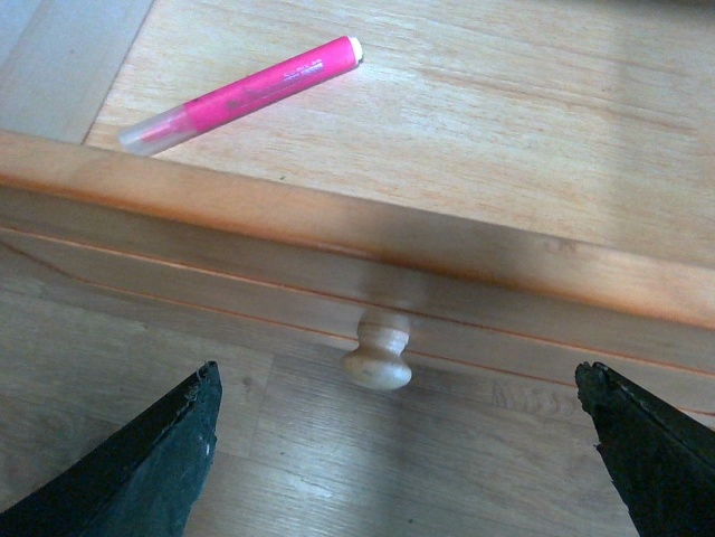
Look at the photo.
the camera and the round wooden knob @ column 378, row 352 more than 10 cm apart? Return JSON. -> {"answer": true}
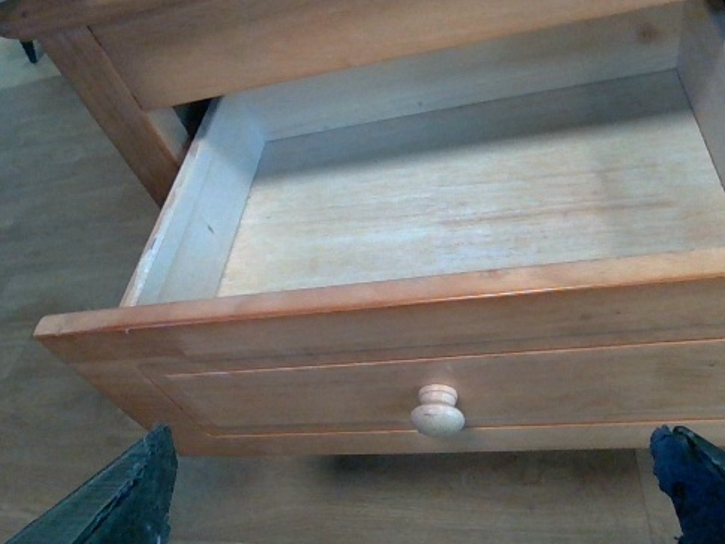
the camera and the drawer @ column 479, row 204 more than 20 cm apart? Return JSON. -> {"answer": true}
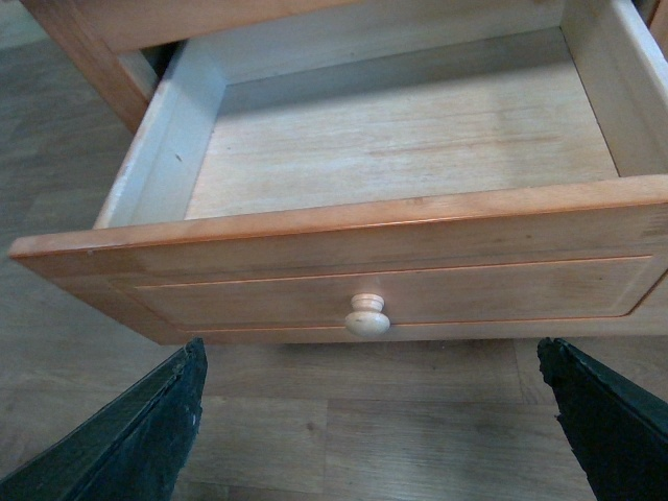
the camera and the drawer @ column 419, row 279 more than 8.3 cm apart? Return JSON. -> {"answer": true}
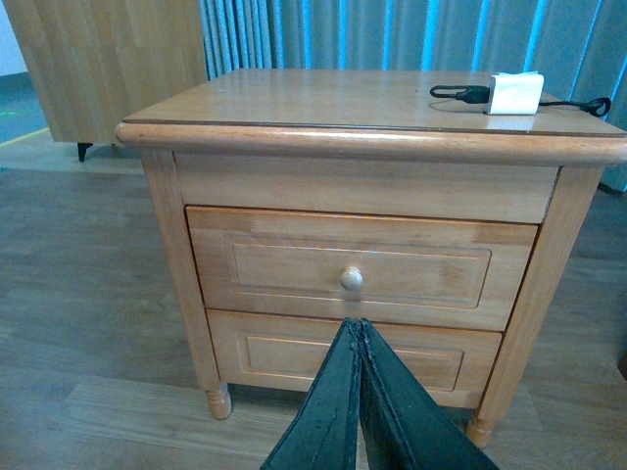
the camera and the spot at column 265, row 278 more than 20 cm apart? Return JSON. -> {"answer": true}
